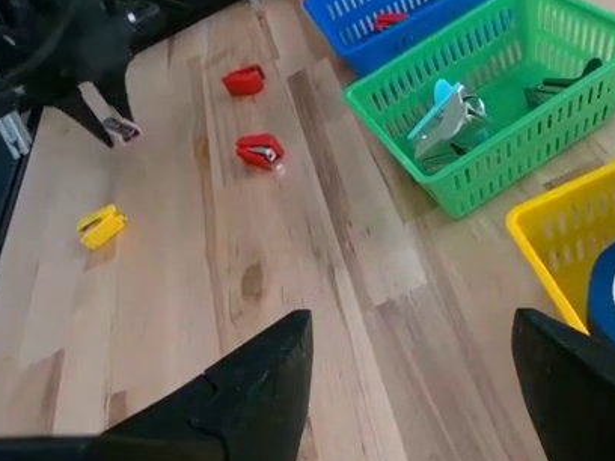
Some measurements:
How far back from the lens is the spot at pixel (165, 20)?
0.650 metres

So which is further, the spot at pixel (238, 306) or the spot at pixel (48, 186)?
the spot at pixel (48, 186)

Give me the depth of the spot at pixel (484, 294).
0.260 metres

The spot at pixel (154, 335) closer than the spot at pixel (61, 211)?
yes

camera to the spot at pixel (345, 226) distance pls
0.334 metres

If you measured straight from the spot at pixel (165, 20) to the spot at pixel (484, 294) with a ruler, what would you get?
0.563 metres

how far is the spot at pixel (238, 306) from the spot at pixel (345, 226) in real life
0.090 metres

